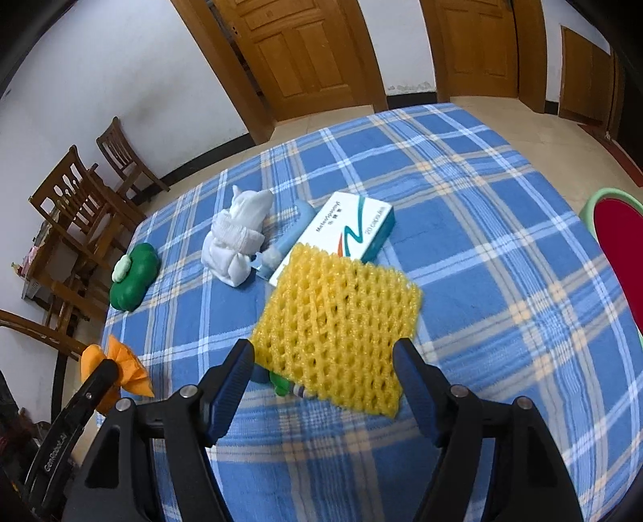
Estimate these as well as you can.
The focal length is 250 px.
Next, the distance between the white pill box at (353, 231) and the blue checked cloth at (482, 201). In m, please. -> ~0.111 m
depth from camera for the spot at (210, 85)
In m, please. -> 1.141 m.
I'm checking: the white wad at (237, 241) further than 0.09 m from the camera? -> Yes.
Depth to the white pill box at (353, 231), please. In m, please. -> Around 0.158 m.
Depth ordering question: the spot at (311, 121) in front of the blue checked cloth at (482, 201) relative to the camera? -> No.
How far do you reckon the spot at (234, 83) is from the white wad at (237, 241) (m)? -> Somewhere around 1.697 m.
